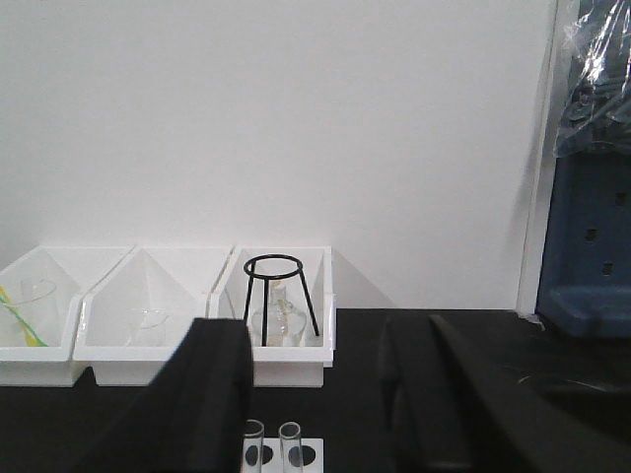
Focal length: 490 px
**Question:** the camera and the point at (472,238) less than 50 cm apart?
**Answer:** no

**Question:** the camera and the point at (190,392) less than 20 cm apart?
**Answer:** yes

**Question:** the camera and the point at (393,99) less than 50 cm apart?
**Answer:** no

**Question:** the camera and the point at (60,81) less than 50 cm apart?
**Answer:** no

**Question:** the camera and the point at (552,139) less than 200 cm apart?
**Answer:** yes

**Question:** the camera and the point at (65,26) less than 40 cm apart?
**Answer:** no

